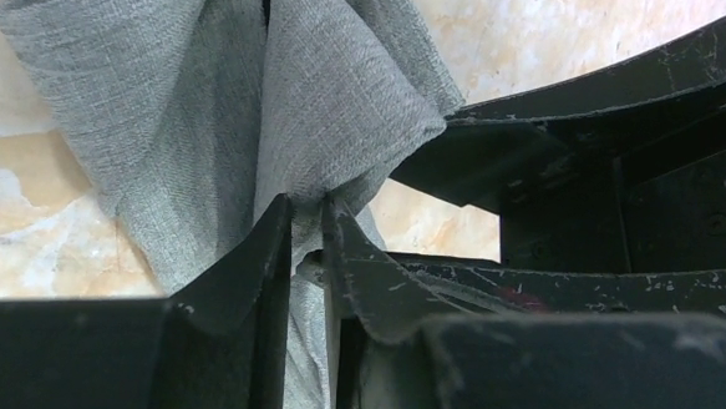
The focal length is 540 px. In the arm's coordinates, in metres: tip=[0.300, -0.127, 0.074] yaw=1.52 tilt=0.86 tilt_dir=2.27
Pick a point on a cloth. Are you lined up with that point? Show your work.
Cloth: pixel (227, 52)
Going straight down, the gripper lands at: (307, 209)
Gap right in the image ≈ 0.001 m
Gap up in the image ≈ 0.038 m
Image right, in the arm's axes = (cos(yaw), sin(yaw)) = (cos(1.52), sin(1.52)) = (0.051, 0.999)
Image up, in the arm's axes = (-sin(yaw), cos(yaw)) = (-0.999, 0.051)
Move = gap right * image right + gap up * image up = 0.001 * (0.051, 0.999) + 0.038 * (-0.999, 0.051) = (-0.038, 0.003) m
Target = tip + move = (0.300, -0.127) + (-0.038, 0.003) = (0.262, -0.124) m
Distance to move = sqrt((-0.038)^2 + 0.003^2) = 0.038 m
Lined up (within 0.02 m)? 0.038 >= 0.02, so no
